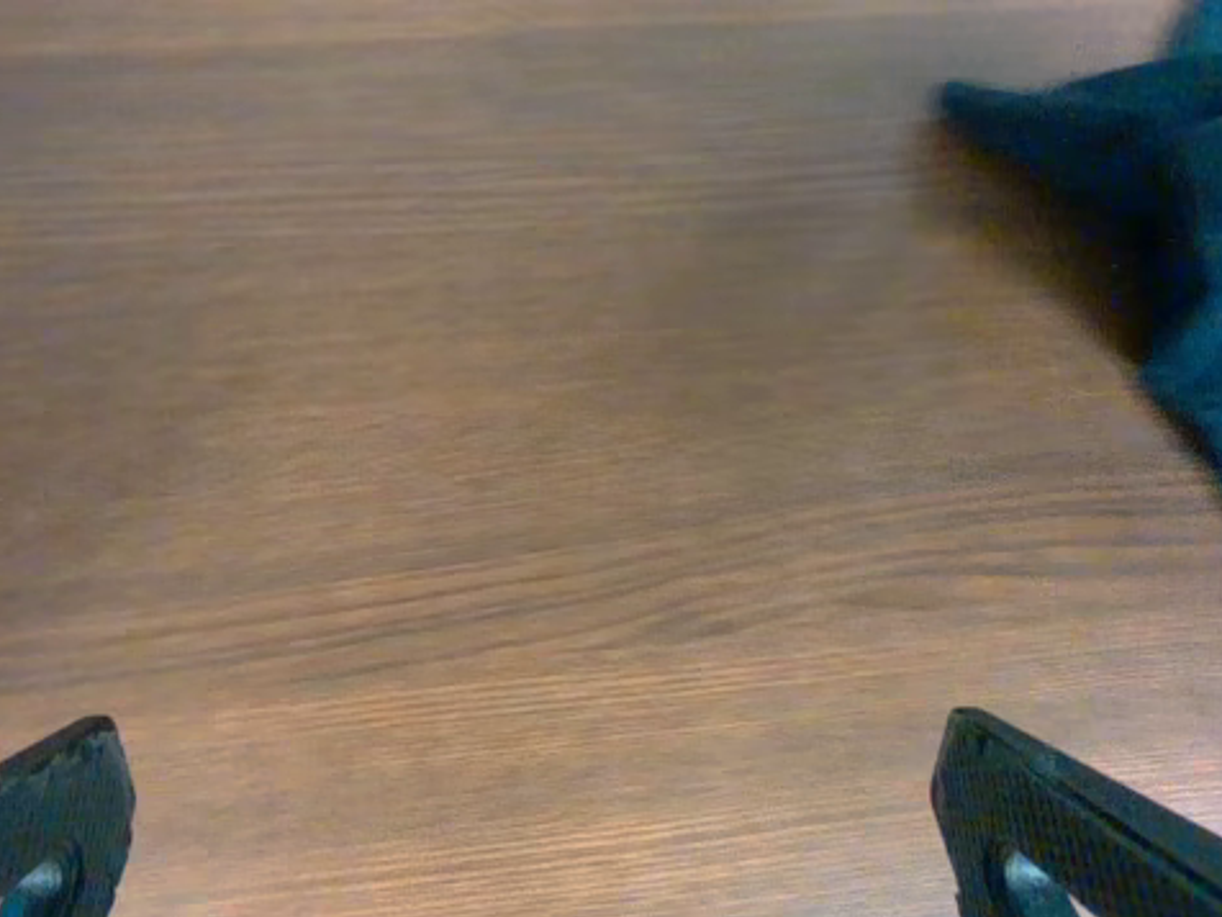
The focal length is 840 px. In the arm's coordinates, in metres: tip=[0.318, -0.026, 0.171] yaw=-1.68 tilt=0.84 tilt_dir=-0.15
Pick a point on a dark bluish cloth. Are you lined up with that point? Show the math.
Dark bluish cloth: at (1195, 142)
Going straight down, the gripper lands at: (512, 783)
Error right in the image ≈ 0.275 m
Error up in the image ≈ 0.245 m
Image right, in the arm's axes = (cos(yaw), sin(yaw)) = (cos(-1.68), sin(-1.68)) = (-0.109, -0.994)
Image up, in the arm's axes = (-sin(yaw), cos(yaw)) = (0.994, -0.109)
Move = error right × image right + error up × image up = 0.275 × (-0.109, -0.994) + 0.245 × (0.994, -0.109) = (0.214, -0.300) m
Target = tip + move = (0.318, -0.026) + (0.214, -0.300) = (0.532, -0.326) m
Length of the move = √(0.214² + (-0.300)²) = 0.369 m
Lined up (within 0.02 m)? 0.369 ≥ 0.02, so no
